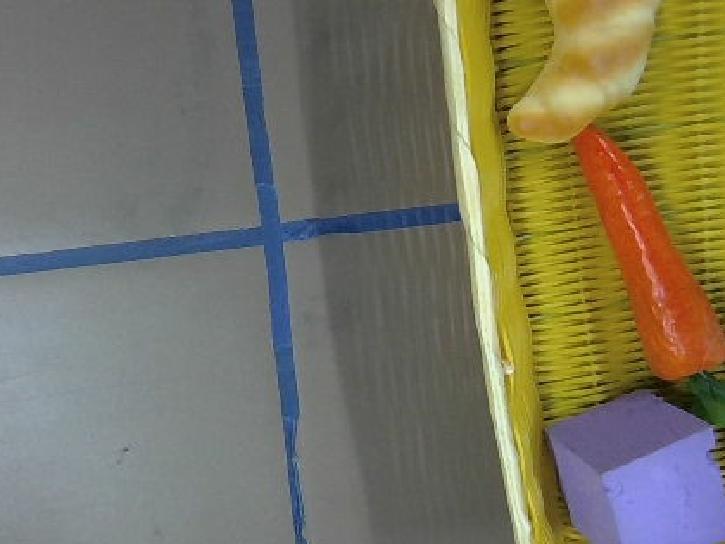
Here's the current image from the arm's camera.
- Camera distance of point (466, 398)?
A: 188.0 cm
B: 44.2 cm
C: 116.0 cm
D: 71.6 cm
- B
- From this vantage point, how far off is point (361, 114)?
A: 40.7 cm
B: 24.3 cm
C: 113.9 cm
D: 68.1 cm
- A
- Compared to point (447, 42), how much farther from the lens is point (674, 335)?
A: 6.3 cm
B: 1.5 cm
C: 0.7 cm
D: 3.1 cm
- A
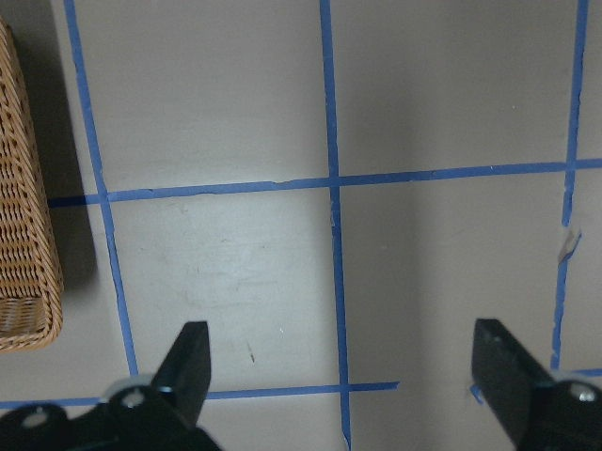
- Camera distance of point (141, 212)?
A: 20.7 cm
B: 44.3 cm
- B
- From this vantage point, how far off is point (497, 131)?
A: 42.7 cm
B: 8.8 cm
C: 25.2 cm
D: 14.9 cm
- A
